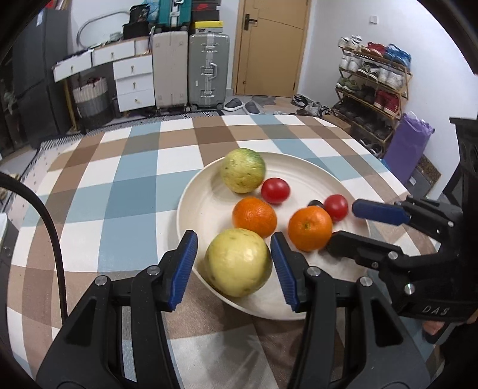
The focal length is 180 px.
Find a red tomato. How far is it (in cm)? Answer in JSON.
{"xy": [274, 191], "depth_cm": 18.6}
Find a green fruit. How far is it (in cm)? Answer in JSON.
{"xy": [243, 169], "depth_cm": 18.0}
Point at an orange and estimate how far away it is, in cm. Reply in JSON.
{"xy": [254, 215], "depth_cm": 14.6}
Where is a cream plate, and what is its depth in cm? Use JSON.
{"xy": [206, 203], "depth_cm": 19.2}
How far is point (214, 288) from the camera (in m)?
0.114
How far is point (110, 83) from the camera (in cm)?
122.3
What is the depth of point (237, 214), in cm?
15.2
